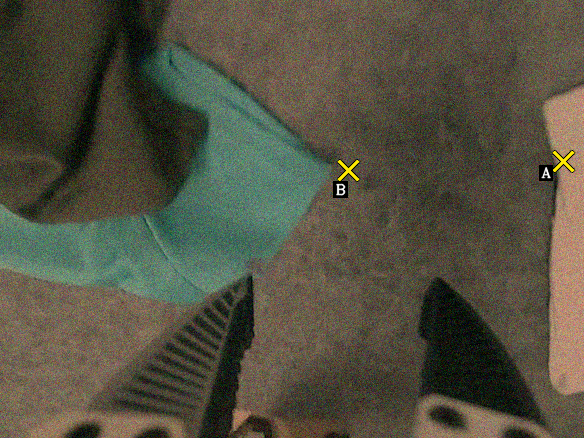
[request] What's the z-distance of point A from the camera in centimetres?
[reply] 22.5
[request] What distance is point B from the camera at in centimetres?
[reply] 23.0
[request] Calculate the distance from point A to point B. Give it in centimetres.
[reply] 11.7
